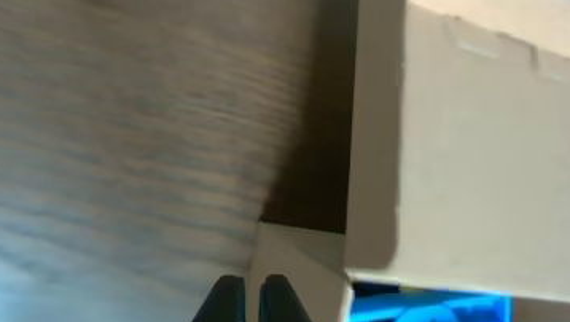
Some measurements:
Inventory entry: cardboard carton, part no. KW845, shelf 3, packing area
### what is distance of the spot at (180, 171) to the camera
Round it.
~28 centimetres

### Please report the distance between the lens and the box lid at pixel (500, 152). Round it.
~25 centimetres

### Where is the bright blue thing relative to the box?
Inside the box

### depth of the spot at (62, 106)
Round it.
~25 centimetres

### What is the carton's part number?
KW845

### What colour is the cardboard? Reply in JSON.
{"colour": "light brown"}

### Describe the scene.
A light brown cardboard box with an open flap sits on a wood-grain surface, and something bright blue shows inside it. Two dark gripper tips are visible at the bottom edge. The image is somewhat blurry.

